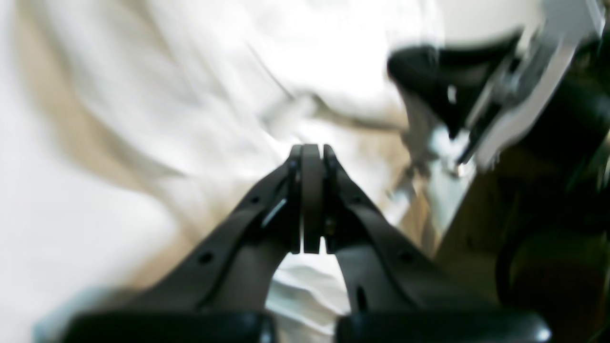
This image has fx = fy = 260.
The spot at pixel x=347, y=131 is less than 0.09 m from camera, true? Yes or no?
no
The spot at pixel x=385, y=136 is less than 0.5 m from camera, true? Yes or no?
yes
The spot at pixel x=84, y=173 is less than 0.081 m from camera, true? Yes or no?
no
The spot at pixel x=125, y=67 is less than 0.07 m from camera, true? Yes or no?
no
The spot at pixel x=332, y=131 is less than 0.45 m from camera, true? Yes or no?
yes
The spot at pixel x=190, y=84 is less than 0.074 m from camera, true? Yes or no?
no
